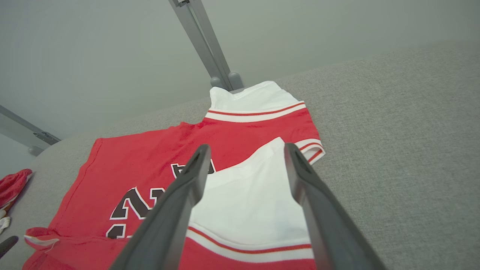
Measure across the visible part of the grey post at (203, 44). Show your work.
Actual size ≈ 7.6 cm
Opposite edges: (195, 49), (217, 38)
Size in the image = √((217 - 195)² + (49 - 38)²) = 25 px
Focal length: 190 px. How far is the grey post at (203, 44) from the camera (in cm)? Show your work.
Distance = focal length × actual size / size in the image = 190 × 7.6 / 25 = 57.8 cm
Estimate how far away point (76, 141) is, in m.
0.449
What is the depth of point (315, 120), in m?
0.255
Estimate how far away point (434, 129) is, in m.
0.201
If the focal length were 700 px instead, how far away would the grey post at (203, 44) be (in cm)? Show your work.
Distance = focal length × actual size / size in the image = 700 × 7.6 / 25 = 212.8 cm
